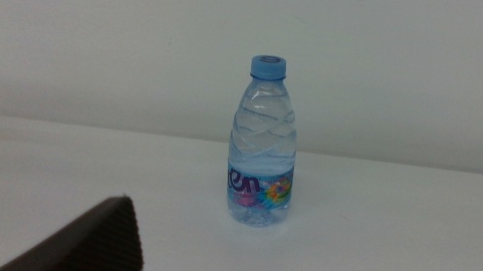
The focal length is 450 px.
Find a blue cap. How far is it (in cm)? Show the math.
Position in the image: (267, 65)
Edge pixels: (251, 67), (285, 67)
Span in pixels = 285 - 251 = 34 px
True span: about 3.0 cm
Depth = focal length * true span / span in pixels = 450 * 3.0 / 34 = 39.7 cm
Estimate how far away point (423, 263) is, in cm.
42.8
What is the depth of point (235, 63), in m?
0.630
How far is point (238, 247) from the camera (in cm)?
41.7
